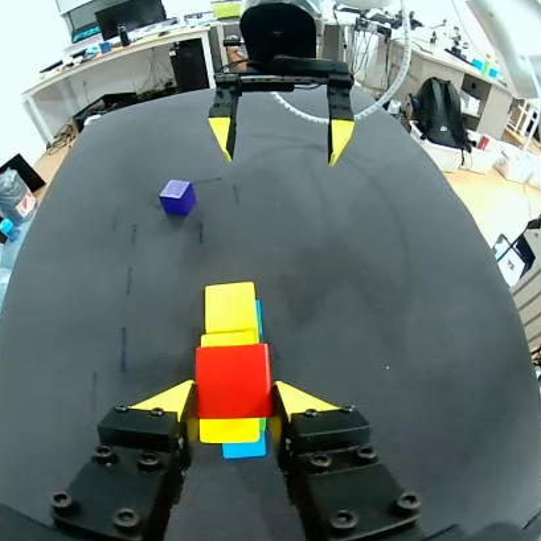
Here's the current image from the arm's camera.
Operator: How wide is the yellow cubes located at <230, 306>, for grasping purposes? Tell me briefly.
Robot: Roughly 0.030 metres.
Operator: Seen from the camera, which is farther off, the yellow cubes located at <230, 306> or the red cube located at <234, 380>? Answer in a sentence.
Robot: The yellow cubes are further.
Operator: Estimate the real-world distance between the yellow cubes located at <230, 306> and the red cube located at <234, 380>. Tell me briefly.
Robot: 0.063 metres or so.
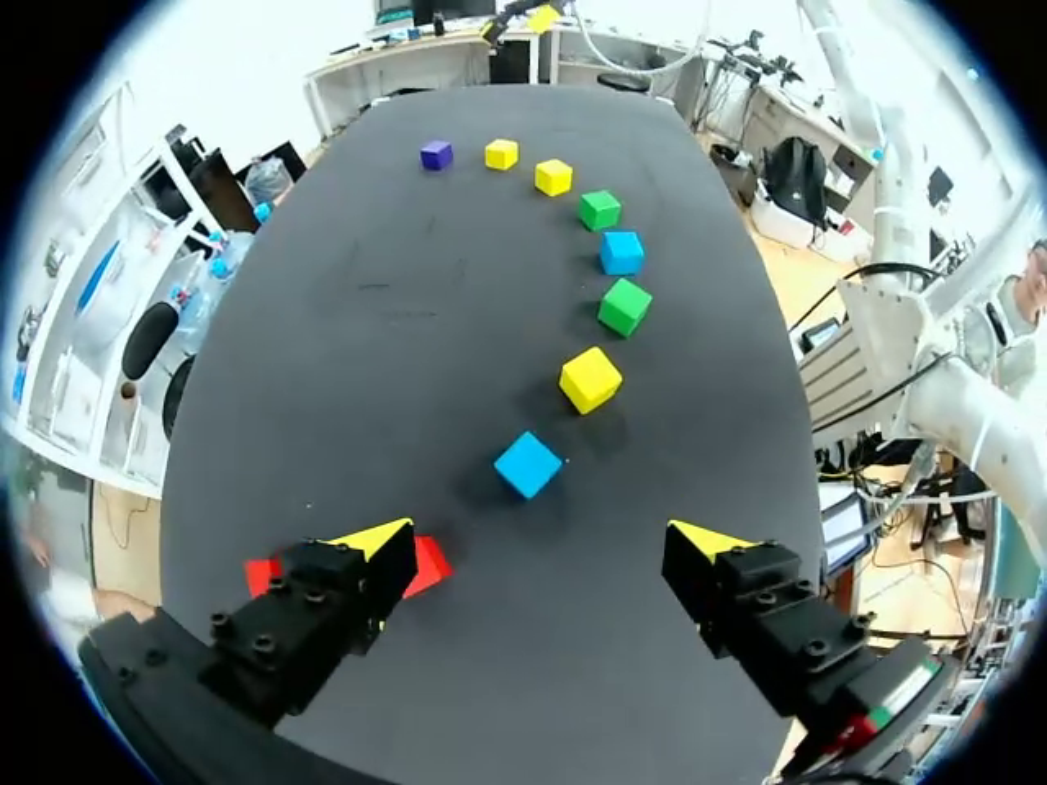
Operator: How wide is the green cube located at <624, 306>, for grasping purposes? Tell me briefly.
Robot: Roughly 0.035 metres.
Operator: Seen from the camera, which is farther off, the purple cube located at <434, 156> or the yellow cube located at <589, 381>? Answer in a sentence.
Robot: The purple cube is further.
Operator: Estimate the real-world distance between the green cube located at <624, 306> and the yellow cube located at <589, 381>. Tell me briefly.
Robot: 0.071 metres or so.
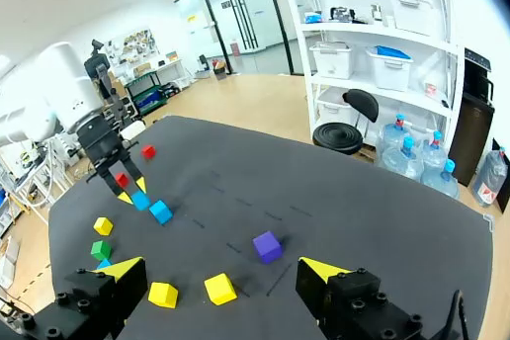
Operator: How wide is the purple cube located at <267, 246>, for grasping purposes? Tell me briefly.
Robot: Roughly 0.032 metres.
